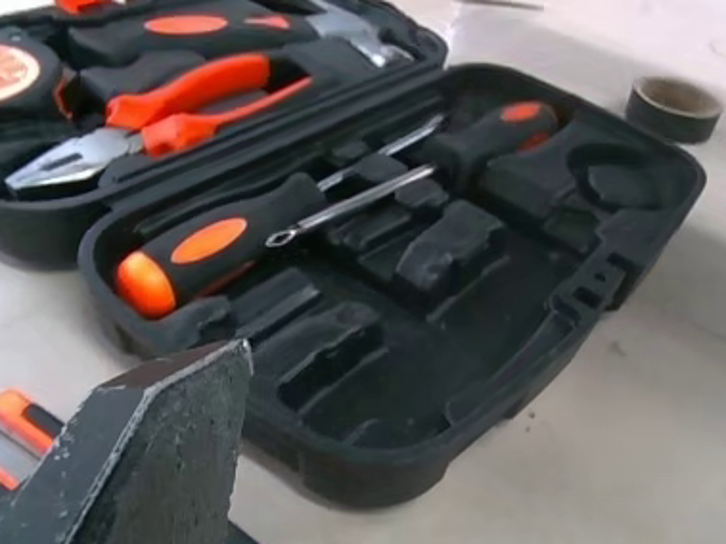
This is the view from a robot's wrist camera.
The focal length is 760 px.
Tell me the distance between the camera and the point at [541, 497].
Around 213 millimeters.
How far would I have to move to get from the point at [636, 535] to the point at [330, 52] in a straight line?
Around 275 millimeters.
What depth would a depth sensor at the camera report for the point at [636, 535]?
Around 206 millimeters.
